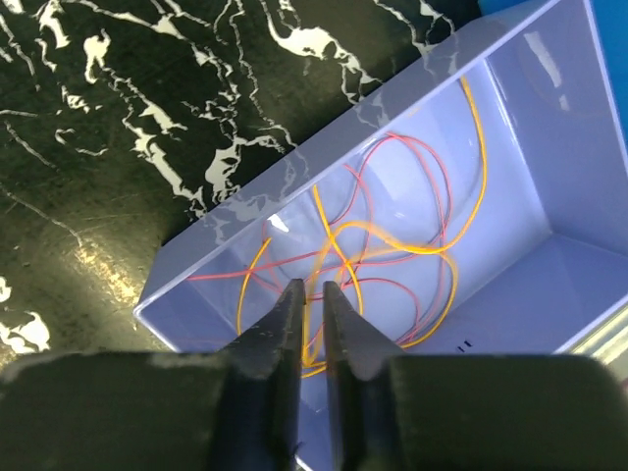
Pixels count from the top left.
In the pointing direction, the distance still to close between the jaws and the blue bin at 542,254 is 8 cm.
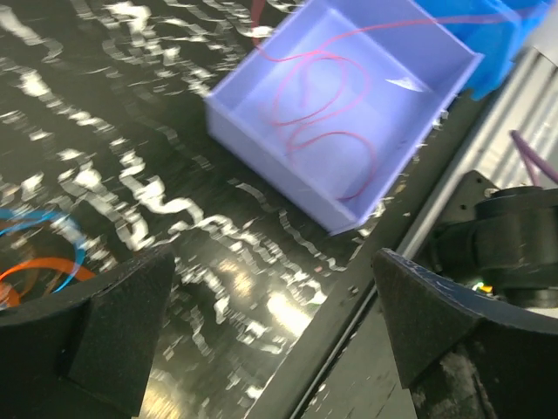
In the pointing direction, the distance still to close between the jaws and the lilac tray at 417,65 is 30 cm.
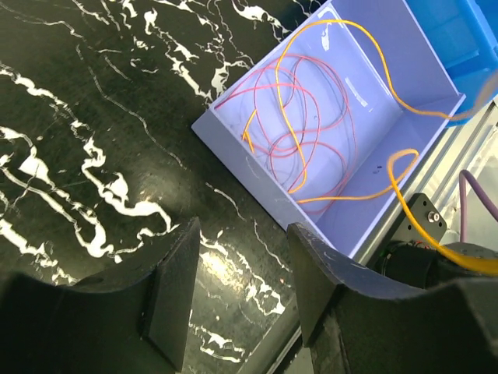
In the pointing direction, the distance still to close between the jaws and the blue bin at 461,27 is 21 cm.
